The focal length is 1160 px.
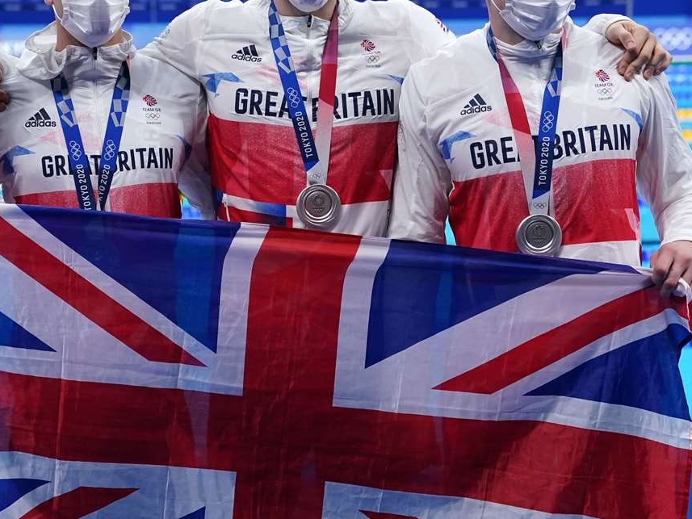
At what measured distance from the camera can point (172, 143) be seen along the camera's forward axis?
112 inches

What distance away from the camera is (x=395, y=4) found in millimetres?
2955

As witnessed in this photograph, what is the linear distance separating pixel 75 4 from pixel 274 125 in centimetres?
56

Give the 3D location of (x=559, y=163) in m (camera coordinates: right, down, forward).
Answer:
(0.47, -0.21, 2.63)

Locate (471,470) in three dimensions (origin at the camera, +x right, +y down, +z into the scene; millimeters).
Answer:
(272, 459, 2583)

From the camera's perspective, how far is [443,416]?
8.45 feet

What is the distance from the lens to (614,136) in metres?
2.66

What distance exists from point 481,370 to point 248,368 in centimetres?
51

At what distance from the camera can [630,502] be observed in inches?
100

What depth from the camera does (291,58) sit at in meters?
2.84

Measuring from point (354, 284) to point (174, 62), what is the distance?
794 millimetres

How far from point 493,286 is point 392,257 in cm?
23

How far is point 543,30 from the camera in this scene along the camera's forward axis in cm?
268

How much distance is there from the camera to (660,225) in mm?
2765

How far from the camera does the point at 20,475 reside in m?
2.56

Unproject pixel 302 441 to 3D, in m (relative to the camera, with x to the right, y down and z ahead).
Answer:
(-0.10, 0.40, 2.57)

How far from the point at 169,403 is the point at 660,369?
1.06m

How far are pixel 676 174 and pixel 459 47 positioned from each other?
575 millimetres
